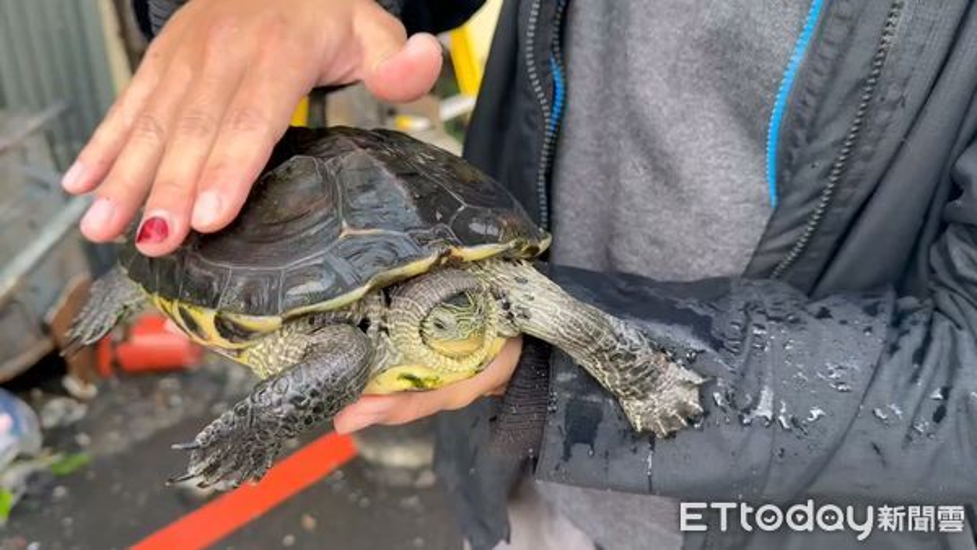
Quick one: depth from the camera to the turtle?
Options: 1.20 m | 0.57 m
0.57 m
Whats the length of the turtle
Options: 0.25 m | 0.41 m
0.25 m
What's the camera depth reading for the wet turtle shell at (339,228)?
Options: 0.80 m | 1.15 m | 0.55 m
0.55 m
